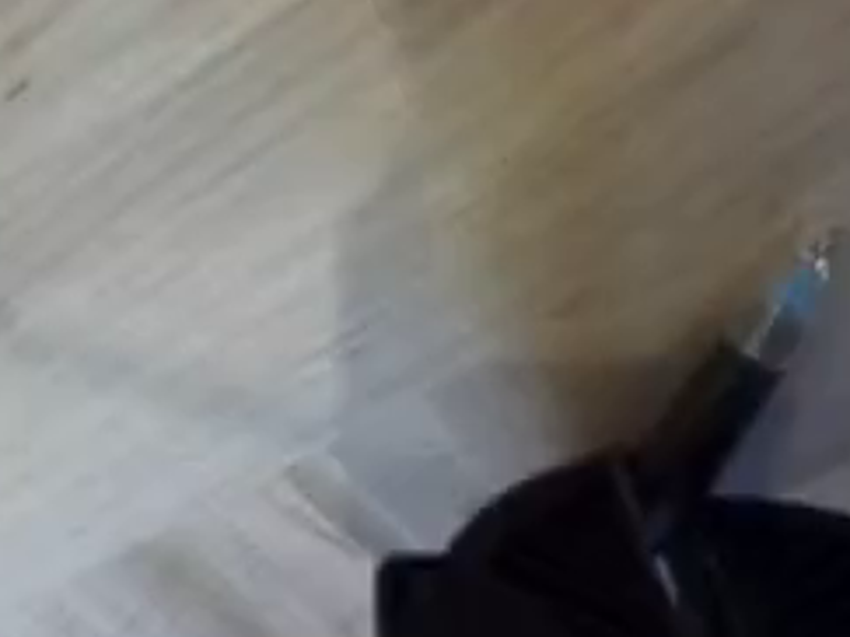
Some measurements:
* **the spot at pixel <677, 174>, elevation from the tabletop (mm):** 0
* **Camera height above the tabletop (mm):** 171
